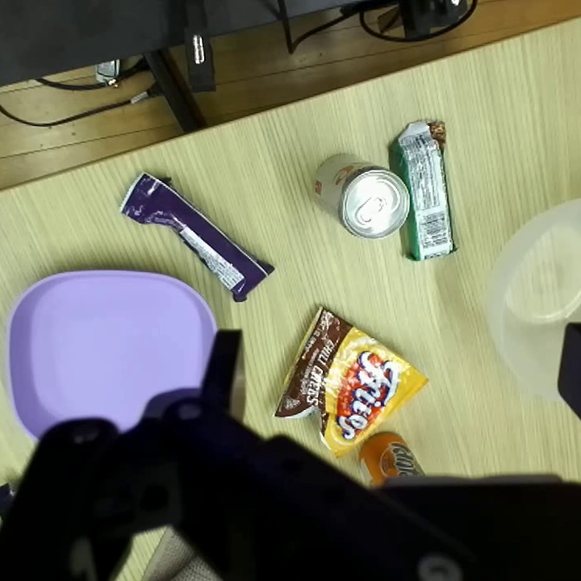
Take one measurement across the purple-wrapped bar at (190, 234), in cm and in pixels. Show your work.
True span ~ 13.9 cm
Edge pixels: (130, 188), (256, 285)
Span in pixels = sqrt((256 - 130)**2 + (285 - 188)**2) = 159 px
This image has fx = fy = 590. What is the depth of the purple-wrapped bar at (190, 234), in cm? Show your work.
Depth = focal length * true span / span in pixels = 590 * 13.9 / 159 = 51.6 cm
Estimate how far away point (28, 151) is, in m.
1.173
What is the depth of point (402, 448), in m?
0.613
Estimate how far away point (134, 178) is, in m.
0.516
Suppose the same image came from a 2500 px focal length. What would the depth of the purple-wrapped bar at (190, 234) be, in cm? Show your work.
Depth = focal length * true span / span in pixels = 2500 * 13.9 / 159 = 218.6 cm
